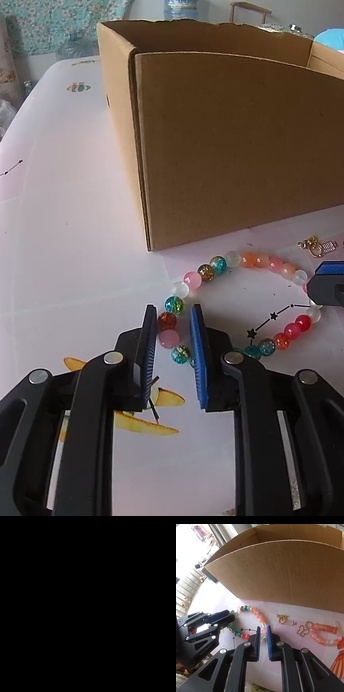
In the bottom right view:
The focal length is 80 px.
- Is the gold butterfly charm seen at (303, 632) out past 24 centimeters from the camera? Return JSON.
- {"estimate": false}
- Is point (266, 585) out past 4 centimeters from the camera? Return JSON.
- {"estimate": true}
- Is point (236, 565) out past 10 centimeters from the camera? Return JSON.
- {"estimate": false}
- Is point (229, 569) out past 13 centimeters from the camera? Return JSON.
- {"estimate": false}
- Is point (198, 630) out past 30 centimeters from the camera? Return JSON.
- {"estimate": false}
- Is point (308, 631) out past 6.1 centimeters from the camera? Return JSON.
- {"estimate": true}
